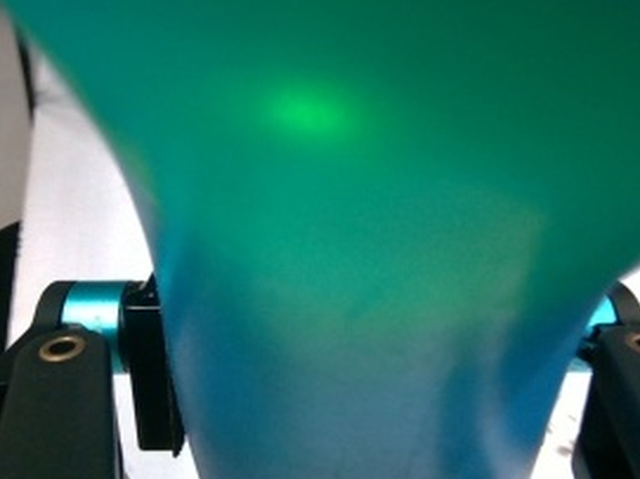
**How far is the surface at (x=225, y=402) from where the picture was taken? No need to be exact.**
7 cm

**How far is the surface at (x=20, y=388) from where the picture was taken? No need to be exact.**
6 cm

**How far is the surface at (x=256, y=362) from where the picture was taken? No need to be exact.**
6 cm

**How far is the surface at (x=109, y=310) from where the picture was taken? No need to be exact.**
8 cm

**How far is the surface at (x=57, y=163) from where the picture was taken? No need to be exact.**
32 cm

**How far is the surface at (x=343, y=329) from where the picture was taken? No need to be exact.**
6 cm

